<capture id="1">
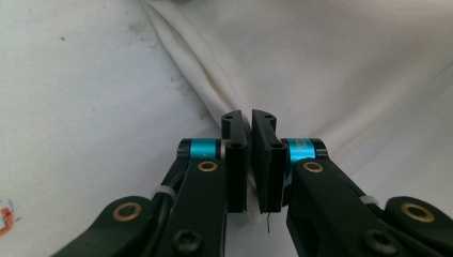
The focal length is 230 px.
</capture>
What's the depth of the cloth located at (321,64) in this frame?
5.4 in
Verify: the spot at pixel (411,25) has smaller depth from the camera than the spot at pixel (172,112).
no
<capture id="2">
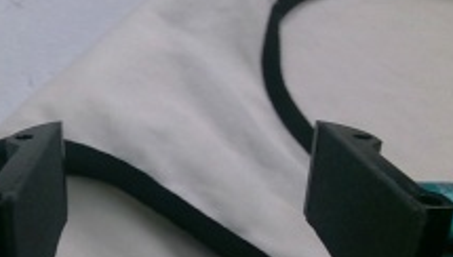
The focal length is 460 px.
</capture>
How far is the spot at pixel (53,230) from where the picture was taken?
3.5 in
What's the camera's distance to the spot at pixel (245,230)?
6.1 in
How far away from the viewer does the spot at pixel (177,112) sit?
7.0 in
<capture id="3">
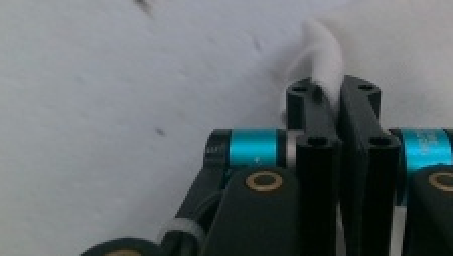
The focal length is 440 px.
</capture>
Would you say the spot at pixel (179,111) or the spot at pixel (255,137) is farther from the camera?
the spot at pixel (179,111)
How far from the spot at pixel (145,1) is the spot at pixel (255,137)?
2.8 in
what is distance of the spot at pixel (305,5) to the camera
5.4 in
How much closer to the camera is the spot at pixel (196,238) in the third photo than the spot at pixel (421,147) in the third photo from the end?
2.4 in
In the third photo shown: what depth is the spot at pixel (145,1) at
5.5 in
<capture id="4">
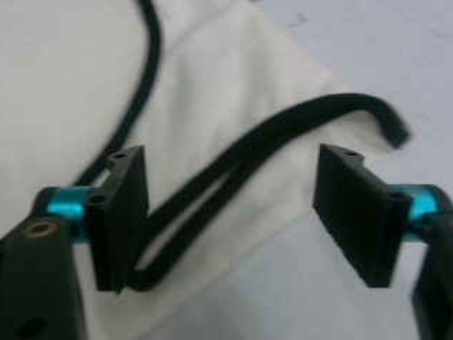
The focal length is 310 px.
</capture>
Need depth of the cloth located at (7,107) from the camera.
6.0 in
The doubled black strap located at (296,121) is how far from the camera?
6.4 in
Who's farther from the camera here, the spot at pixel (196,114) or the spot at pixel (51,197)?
the spot at pixel (196,114)
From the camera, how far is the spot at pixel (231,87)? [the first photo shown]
4.5 in
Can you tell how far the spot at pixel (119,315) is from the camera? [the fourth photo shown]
4.6 in
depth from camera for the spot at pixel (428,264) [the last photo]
2.7 in
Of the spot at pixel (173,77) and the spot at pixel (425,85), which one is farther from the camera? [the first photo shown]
the spot at pixel (425,85)
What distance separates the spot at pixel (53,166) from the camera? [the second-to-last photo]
4.9 in
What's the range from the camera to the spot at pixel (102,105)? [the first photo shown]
4.6 in
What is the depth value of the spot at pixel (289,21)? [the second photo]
8.9 in
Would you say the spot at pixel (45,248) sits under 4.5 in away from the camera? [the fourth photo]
yes
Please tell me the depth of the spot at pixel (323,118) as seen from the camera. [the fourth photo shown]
6.5 in
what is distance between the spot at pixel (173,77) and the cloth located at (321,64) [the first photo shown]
3.4 in
